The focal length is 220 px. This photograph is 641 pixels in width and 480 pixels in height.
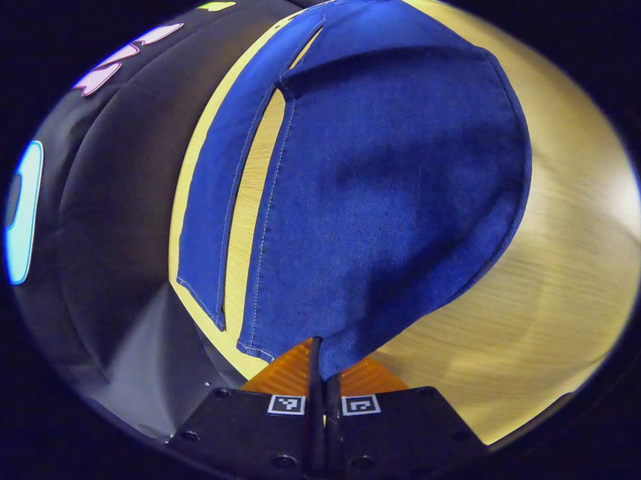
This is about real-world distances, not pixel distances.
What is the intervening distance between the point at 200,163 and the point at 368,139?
293 mm

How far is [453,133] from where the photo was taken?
92 millimetres

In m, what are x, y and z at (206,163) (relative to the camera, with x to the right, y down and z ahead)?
(-0.175, -0.134, 0.275)

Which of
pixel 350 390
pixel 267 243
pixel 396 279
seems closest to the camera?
pixel 350 390

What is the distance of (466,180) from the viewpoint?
0.297 feet

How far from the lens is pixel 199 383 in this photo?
1.231 ft

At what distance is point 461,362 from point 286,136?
24.0cm

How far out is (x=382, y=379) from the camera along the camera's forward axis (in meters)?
0.077

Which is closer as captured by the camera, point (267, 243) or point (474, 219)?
point (474, 219)

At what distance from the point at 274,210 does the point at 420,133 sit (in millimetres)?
132

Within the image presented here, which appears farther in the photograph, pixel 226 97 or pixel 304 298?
pixel 226 97

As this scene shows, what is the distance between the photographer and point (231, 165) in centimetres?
22.9

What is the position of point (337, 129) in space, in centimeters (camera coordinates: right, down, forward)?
(1.2, -9.5, 14.1)

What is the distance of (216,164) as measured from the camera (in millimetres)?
255

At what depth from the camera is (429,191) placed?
104 mm

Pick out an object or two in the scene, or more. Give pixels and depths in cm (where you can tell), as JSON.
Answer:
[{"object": "cuff", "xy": [272, 346], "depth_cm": 17.5}, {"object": "blue jeans", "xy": [378, 199], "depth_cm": 12.2}, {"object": "pale wood-grain bench", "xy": [565, 267]}]

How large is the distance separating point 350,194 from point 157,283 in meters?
0.531

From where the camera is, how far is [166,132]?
0.308 meters
